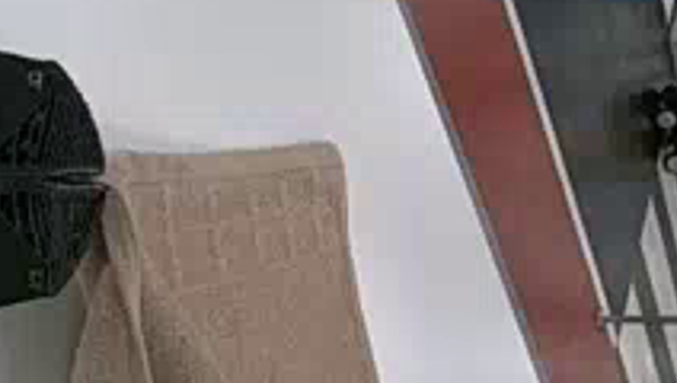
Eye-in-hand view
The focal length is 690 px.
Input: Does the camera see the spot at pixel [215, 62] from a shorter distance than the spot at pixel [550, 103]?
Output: Yes.
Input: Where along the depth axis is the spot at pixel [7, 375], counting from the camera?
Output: Approximately 0.29m.
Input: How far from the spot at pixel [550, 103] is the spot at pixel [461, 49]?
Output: Approximately 0.96m.
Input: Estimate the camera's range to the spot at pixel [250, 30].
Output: Approximately 0.41m.
